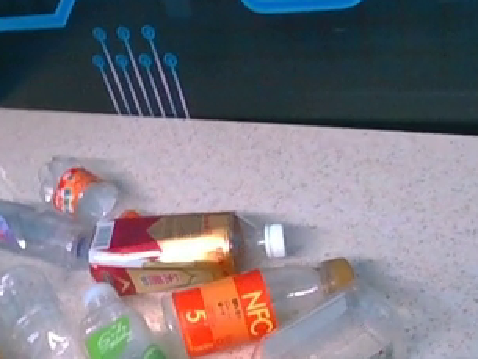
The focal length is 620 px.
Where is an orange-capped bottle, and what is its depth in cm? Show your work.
Location: (235, 311)
Opposite edges: (168, 329), (353, 279)
Apparent size = sqrt((353 - 168)^2 + (329 - 279)^2) = 192 px
Actual size ≈ 15.3 cm
Depth = focal length * actual size / apparent size = 620 * 15.3 / 192 = 49.4 cm
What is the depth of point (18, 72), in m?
0.901
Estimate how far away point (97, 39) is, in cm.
78.2
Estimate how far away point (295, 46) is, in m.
0.656
